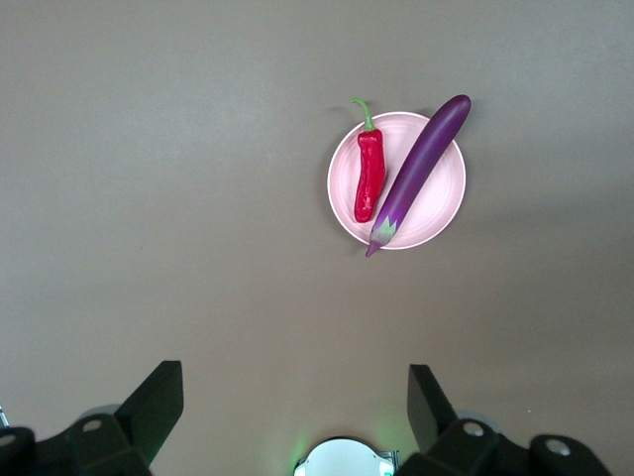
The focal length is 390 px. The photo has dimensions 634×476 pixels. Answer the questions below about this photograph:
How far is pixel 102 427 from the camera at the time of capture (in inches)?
4.08

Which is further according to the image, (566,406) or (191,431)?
(191,431)

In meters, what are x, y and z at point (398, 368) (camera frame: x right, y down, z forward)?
(0.137, 0.219, 0.667)

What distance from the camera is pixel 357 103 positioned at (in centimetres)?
55.4

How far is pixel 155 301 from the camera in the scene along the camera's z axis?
659mm

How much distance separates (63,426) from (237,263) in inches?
19.88

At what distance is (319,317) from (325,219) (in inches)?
6.68

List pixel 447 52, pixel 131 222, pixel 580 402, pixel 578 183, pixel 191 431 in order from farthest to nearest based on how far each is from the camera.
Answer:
pixel 191 431 > pixel 580 402 > pixel 131 222 > pixel 578 183 > pixel 447 52

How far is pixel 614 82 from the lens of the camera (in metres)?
0.53

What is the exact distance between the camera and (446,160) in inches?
21.94

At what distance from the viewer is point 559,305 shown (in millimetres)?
618

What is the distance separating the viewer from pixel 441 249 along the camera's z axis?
0.60 m

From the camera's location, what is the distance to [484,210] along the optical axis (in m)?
0.58

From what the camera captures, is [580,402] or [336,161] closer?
[336,161]

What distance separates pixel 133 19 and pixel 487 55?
0.50m

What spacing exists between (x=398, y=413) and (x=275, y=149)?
19.99 inches

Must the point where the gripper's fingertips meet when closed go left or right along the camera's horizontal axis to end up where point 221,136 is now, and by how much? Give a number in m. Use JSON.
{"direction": "left", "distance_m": 0.138}

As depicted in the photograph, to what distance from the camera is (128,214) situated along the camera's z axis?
0.62m

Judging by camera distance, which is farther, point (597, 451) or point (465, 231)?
point (597, 451)

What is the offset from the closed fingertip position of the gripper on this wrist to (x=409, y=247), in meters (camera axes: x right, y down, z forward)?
(0.146, -0.054, 0.418)

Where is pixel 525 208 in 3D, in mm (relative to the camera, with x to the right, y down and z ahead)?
(311, -51, 579)

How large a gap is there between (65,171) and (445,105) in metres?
0.58

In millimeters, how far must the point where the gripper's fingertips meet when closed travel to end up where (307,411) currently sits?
593

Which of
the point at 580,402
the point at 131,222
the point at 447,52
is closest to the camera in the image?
the point at 447,52

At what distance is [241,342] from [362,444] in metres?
0.29

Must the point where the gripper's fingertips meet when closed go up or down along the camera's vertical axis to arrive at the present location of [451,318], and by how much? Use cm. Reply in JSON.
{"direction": "down", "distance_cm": 6.5}

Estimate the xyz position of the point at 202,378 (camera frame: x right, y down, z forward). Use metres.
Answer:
(-0.214, 0.248, 0.697)
